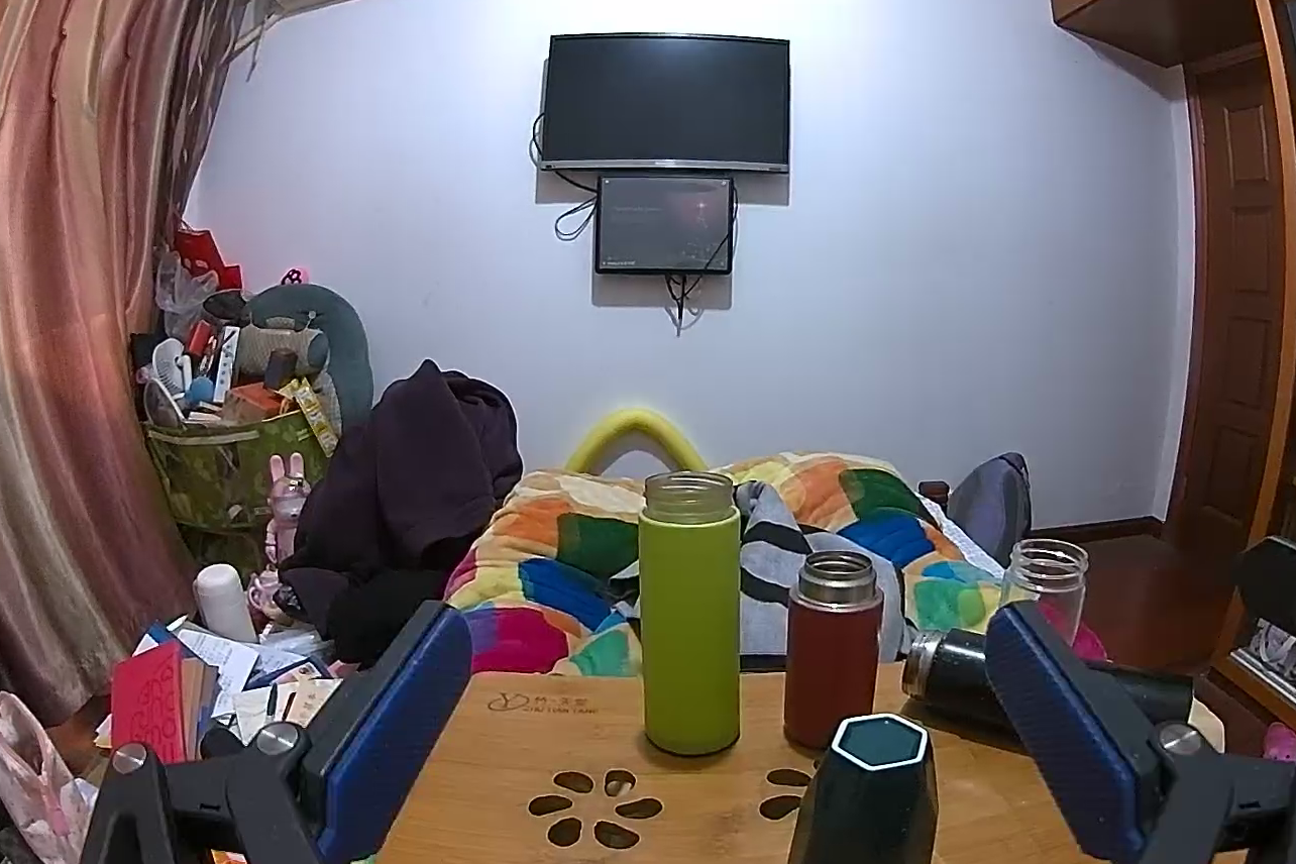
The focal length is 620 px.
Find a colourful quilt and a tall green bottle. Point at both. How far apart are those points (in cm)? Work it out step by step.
Colourful quilt: at (536, 586), depth ≈ 80.4 cm
Tall green bottle: at (687, 523), depth ≈ 35.3 cm
Gap in the image plane ≈ 29.1 cm
Depth gap = 80.4 - 35.3 = 45.1 cm
Straight-line distance = √(gap in the image plane² + depth gap²) = √(29.1² + 45.1²) = 53.7 cm
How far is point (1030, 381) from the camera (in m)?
2.075
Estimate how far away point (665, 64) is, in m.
1.648
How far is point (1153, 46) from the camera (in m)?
1.719
